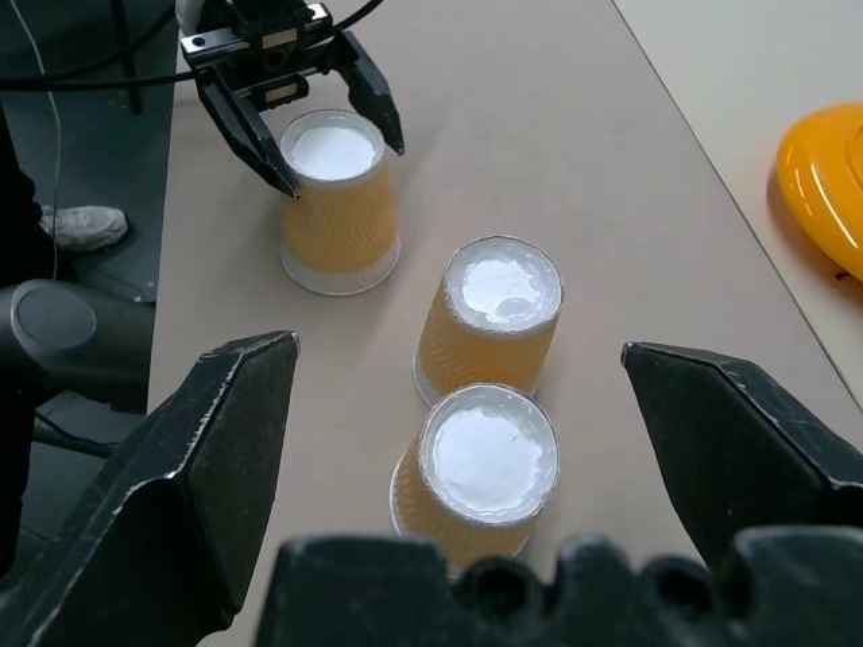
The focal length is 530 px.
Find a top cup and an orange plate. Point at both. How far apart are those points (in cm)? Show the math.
Top cup: at (499, 299), depth ≈ 23.2 cm
Orange plate: at (819, 158), depth ≈ 36.7 cm
Gap across the image ≈ 26.4 cm
Depth gap = 36.7 - 23.2 = 13.5 cm
Total distance = sqrt(gap across the image^2 + depth gap^2) = sqrt(26.4^2 + 13.5^2) = 29.7 cm
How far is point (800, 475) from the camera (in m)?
0.061
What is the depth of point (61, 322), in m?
0.434
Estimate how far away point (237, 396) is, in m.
0.071
